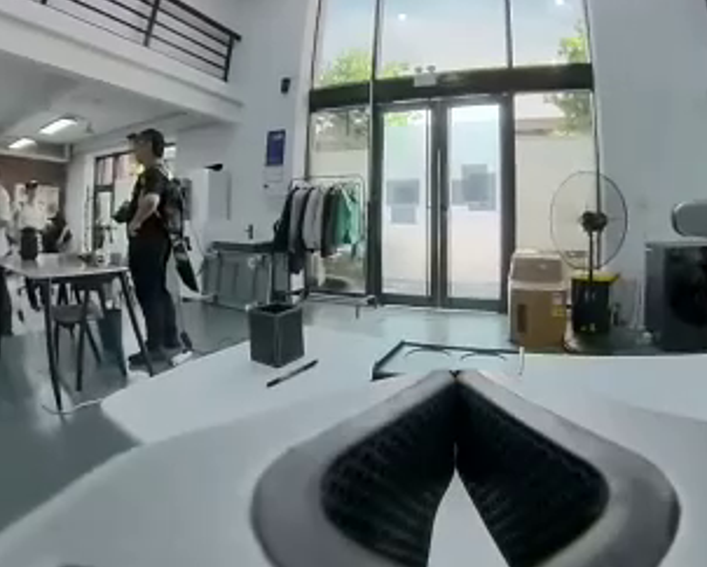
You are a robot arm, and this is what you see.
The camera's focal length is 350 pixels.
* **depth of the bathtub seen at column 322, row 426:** Not in the image
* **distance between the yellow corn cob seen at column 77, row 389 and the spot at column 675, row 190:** Not found
